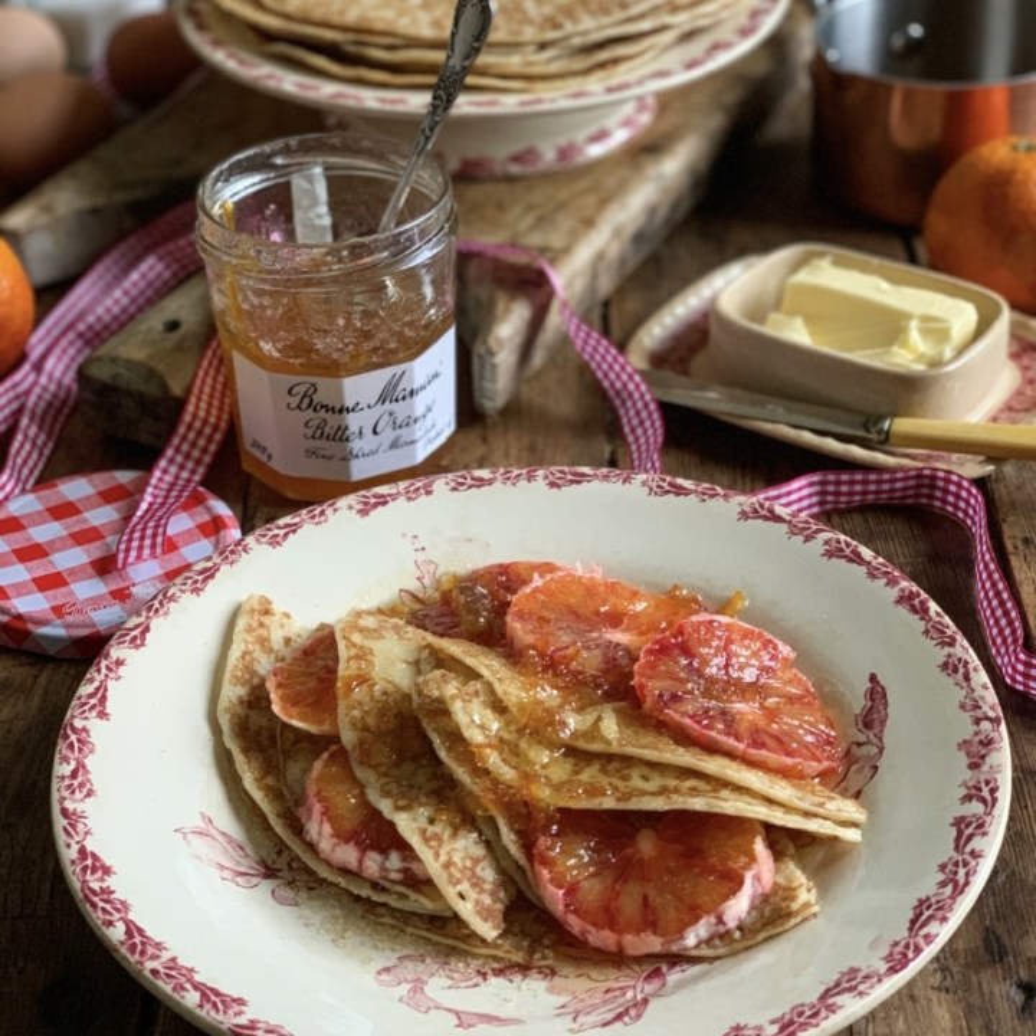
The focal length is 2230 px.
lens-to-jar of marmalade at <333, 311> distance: 0.70 metres
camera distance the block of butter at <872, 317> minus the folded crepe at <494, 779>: 0.19 metres
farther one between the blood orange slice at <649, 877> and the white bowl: the white bowl
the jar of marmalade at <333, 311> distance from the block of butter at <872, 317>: 0.19 metres
